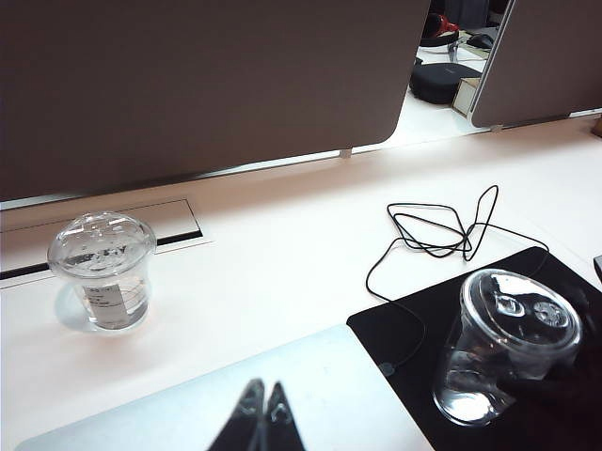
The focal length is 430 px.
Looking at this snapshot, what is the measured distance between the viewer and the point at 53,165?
1.912ft

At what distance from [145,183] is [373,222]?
1.208 feet

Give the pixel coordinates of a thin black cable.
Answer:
(466, 235)

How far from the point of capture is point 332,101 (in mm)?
716

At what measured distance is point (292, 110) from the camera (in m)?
0.691

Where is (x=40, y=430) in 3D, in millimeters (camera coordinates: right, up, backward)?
(-239, -183, -381)

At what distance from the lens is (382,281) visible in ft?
1.882

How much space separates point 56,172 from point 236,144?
256 millimetres

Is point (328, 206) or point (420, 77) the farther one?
point (420, 77)

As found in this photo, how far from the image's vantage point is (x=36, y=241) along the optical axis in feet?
1.844

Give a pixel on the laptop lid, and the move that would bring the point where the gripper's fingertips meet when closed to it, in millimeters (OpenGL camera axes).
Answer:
[357, 395], offset (57, -128, -326)

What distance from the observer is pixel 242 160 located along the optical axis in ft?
2.343

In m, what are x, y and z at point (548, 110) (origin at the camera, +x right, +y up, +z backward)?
(0.567, 0.276, -1.016)

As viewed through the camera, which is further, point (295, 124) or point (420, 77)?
point (420, 77)

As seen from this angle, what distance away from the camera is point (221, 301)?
51.8 centimetres

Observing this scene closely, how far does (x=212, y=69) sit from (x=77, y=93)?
0.565 ft

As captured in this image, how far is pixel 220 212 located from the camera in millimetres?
650

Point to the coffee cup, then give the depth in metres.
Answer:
(508,347), 0.327 metres

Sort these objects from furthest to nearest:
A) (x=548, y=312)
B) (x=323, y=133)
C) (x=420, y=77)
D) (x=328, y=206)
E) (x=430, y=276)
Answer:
(x=420, y=77), (x=323, y=133), (x=328, y=206), (x=430, y=276), (x=548, y=312)

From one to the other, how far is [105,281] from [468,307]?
1.067 ft
